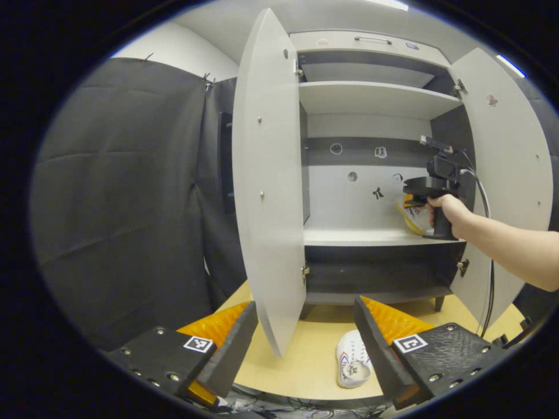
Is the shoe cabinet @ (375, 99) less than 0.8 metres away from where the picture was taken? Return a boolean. true
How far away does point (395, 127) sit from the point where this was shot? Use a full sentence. Along the camera's viewing axis, point (395, 127) is 0.511 metres out.
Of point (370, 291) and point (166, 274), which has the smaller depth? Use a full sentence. In the comparison between point (370, 291) and point (166, 274), the closer to the camera is point (370, 291).
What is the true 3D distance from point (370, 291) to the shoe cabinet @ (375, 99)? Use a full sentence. Going straight from point (370, 291) to the shoe cabinet @ (375, 99) covers 0.646 metres.
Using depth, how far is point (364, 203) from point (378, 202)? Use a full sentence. The estimated distance from point (378, 202) to point (364, 203) is 0.052 metres.
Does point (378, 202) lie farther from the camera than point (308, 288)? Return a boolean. true
